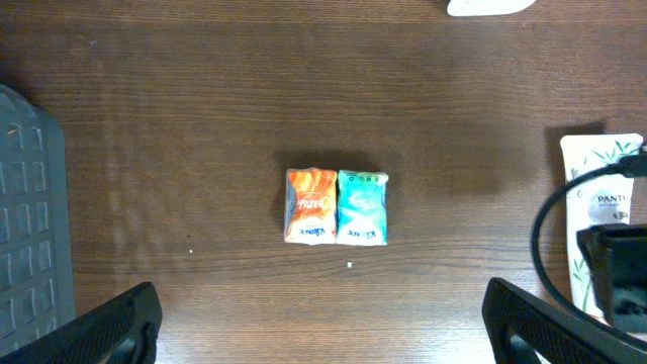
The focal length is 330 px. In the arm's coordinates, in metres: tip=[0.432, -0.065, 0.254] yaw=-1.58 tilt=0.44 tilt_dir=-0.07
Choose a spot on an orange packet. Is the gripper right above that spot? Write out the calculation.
Orange packet: at (310, 191)
Spot straight below the gripper: (316, 212)
Gap right in the image ~ -0.005 m
Gap up in the image ~ 0.021 m
Image right, in the arm's axes = (cos(yaw), sin(yaw)) = (cos(-1.58), sin(-1.58)) = (-0.009, -1.000)
Image up, in the arm's axes = (-sin(yaw), cos(yaw)) = (1.000, -0.009)
Move = gap right * image right + gap up * image up = -0.005 * (-0.009, -1.000) + 0.021 * (1.000, -0.009) = (0.021, 0.005) m
Goal = tip + move = (0.432, -0.065) + (0.021, 0.005) = (0.453, -0.060) m
Distance to move = sqrt(0.021**2 + 0.005**2) = 0.022 m
Lined up (within 0.02 m)? 0.022 >= 0.02, so no
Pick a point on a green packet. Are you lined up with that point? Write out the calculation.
Green packet: at (362, 185)
Spot straight below the gripper: (316, 212)
Gap right in the image ~ 0.045 m
Gap up in the image ~ 0.027 m
Image right, in the arm's axes = (cos(yaw), sin(yaw)) = (cos(-1.58), sin(-1.58)) = (-0.009, -1.000)
Image up, in the arm's axes = (-sin(yaw), cos(yaw)) = (1.000, -0.009)
Move = gap right * image right + gap up * image up = 0.045 * (-0.009, -1.000) + 0.027 * (1.000, -0.009) = (0.027, -0.045) m
Goal = tip + move = (0.432, -0.065) + (0.027, -0.045) = (0.459, -0.110) m
Distance to move = sqrt(0.027**2 + (-0.045)**2) = 0.052 m
Lined up (within 0.02 m)? 0.052 >= 0.02, so no
